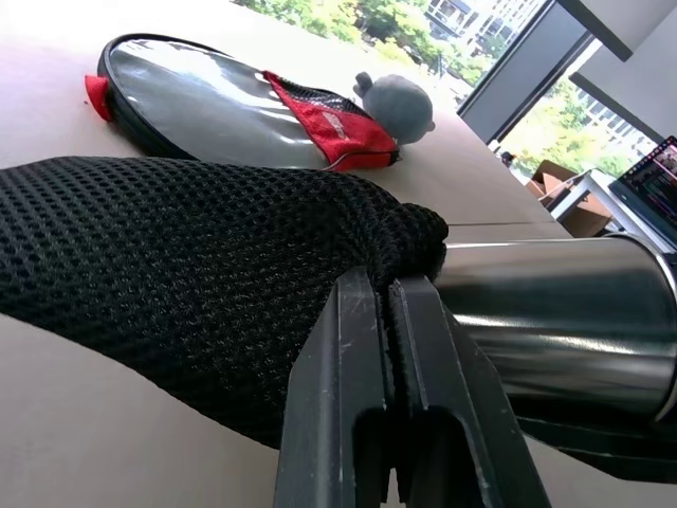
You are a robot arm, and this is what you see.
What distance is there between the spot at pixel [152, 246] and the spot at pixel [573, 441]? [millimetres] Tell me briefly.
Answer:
Looks like 123 mm.
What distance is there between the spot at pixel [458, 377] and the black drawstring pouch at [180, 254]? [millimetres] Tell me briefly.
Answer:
Looks like 75 mm.
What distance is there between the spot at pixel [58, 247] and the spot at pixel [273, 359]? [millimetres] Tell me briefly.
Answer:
Looks like 62 mm.
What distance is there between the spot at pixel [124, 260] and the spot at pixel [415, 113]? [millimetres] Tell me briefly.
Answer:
Looks like 418 mm.
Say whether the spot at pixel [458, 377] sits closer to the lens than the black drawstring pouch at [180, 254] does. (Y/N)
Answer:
Y.
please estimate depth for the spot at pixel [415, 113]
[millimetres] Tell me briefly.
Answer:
463 mm, roughly.
